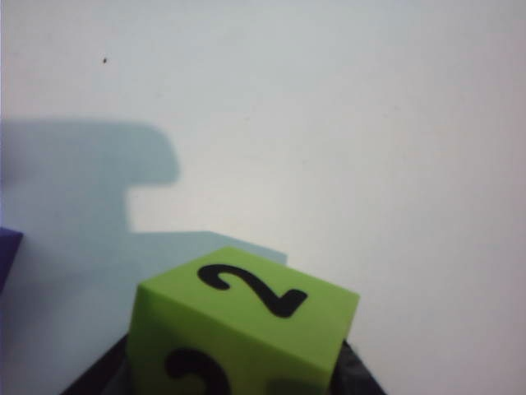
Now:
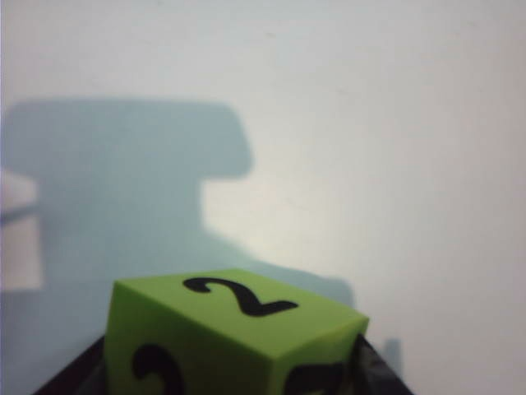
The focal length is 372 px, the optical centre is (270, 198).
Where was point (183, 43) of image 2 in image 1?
[196, 136]
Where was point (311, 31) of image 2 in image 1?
[289, 127]
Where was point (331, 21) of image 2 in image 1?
[303, 119]
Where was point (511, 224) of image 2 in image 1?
[436, 263]
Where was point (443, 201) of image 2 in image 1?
[387, 248]
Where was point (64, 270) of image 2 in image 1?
[101, 315]
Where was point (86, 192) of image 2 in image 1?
[120, 252]
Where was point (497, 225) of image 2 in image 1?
[426, 265]
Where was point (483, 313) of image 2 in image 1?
[419, 331]
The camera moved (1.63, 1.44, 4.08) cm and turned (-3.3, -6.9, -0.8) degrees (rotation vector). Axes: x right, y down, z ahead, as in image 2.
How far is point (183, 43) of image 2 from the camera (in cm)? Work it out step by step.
Same point in image 1: (196, 136)
Lens distortion: small
Without the rotation = (196, 136) rotated by (3.3, 6.9, 0.8) degrees = (242, 114)
Disparity in y = 114 - 43 = 71 px
Pixels from centre = 114 - 198 = -84 px
Depth = (focal length × move down - pixels from centre × move ahead) / disparity = (372 × 1.44 - (-84) × 4.08) / 71 = (535.68 - (-342.72)) / 71 = 878.4 / 71 = 12.4 cm
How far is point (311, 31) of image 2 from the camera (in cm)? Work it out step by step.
Same point in image 1: (289, 127)
Lens distortion: small
Without the rotation = (289, 127) rotated by (3.3, 6.9, 0.8) degrees = (336, 104)
Disparity in y = 104 - 31 = 73 px
Pixels from centre = 104 - 198 = -94 px
Depth = (focal length × move down - pixels from centre × move ahead) / disparity = (372 × 1.44 - (-94) × 4.08) / 73 = (535.68 - (-383.52)) / 73 = 919.2 / 73 = 12.6 cm
